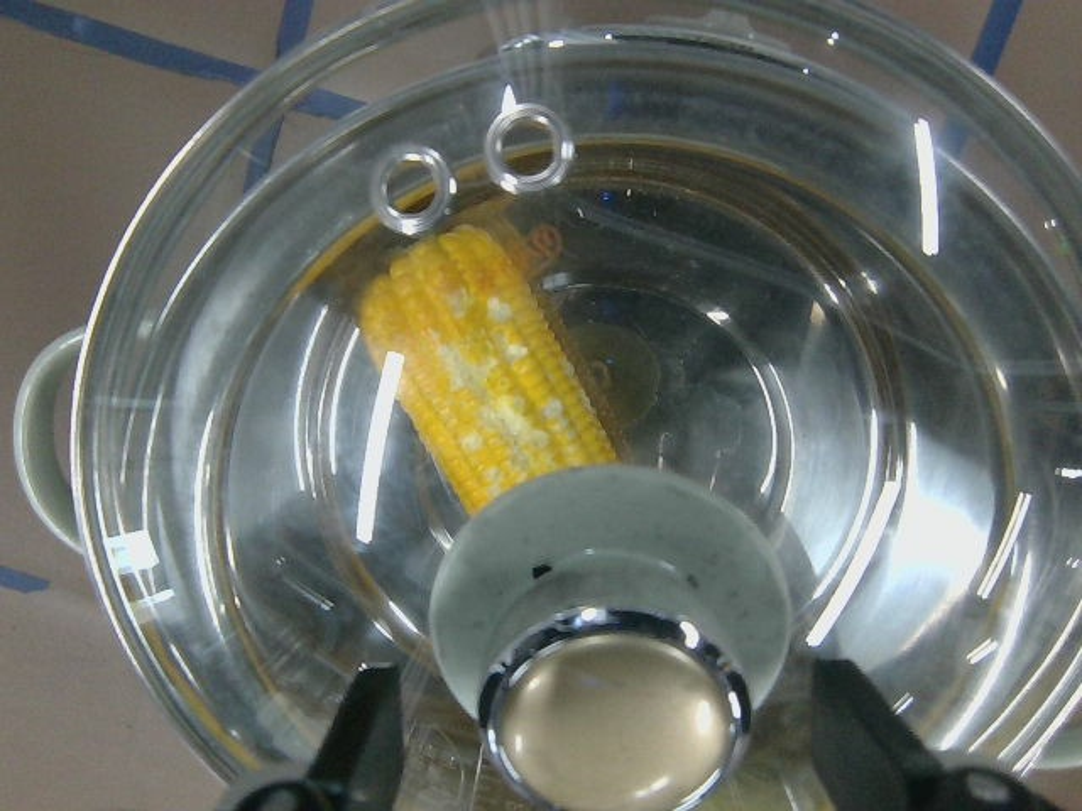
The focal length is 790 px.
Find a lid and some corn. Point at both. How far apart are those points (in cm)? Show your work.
Lid: pixel (741, 249), depth ≈ 24.6 cm
Corn: pixel (494, 397), depth ≈ 21.5 cm
Gap in the image plane ≈ 8.9 cm
Depth gap = 24.6 - 21.5 = 3.1 cm
Straight-line distance = √(gap in the image plane² + depth gap²) = √(8.9² + 3.1²) = 9.4 cm
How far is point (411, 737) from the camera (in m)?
0.251
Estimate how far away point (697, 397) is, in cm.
28.0
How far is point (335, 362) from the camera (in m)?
0.242
